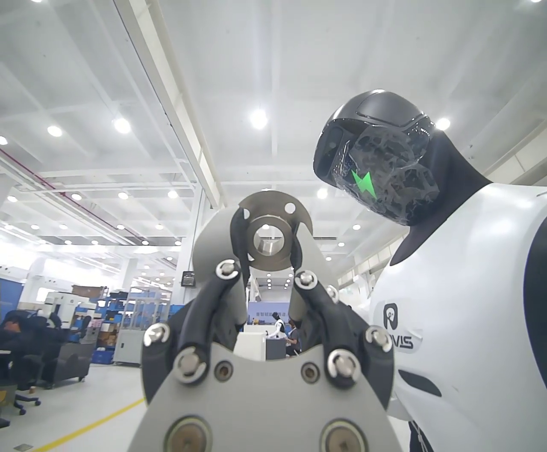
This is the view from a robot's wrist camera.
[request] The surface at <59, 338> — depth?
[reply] 2994 millimeters.
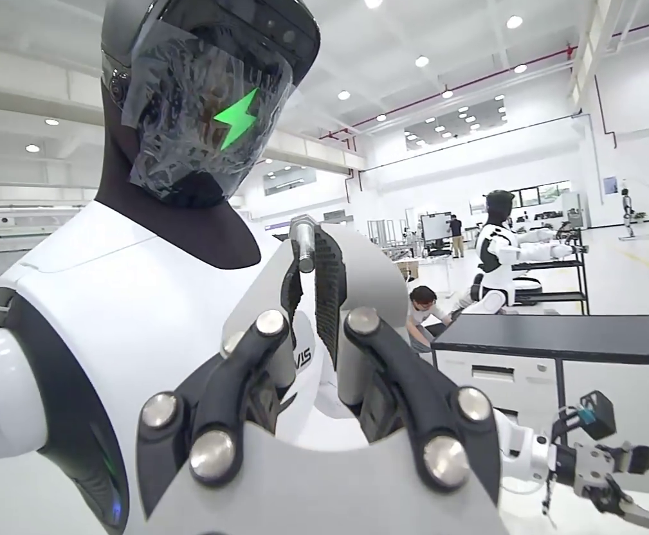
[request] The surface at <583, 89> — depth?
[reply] 4469 millimeters.
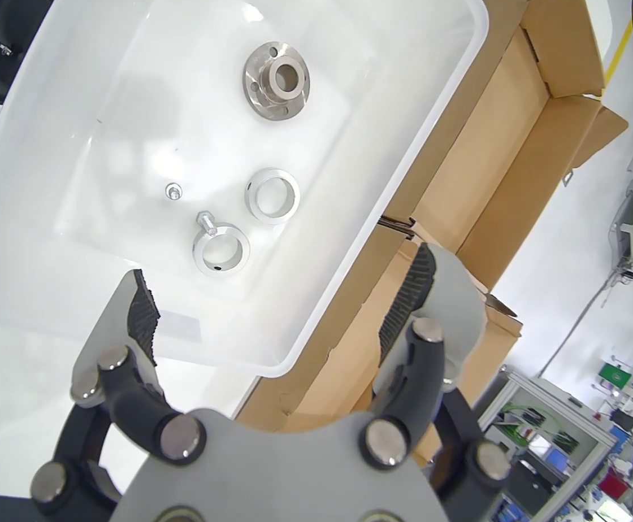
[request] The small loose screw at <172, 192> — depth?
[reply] 206 millimeters.
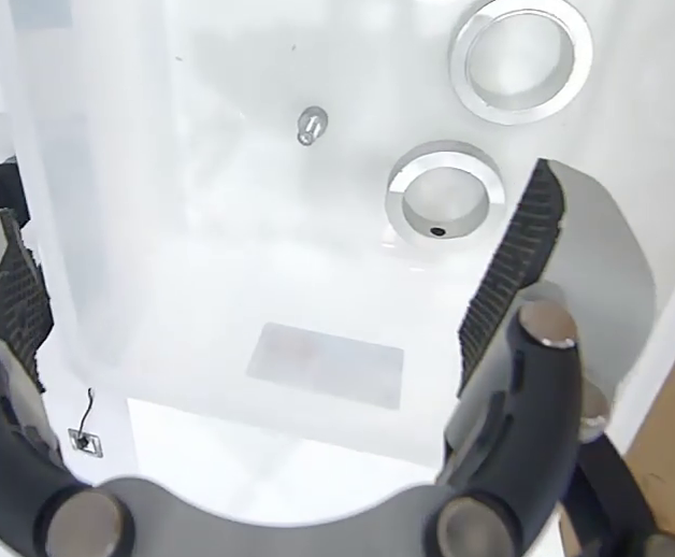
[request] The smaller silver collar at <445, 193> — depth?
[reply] 232 millimeters.
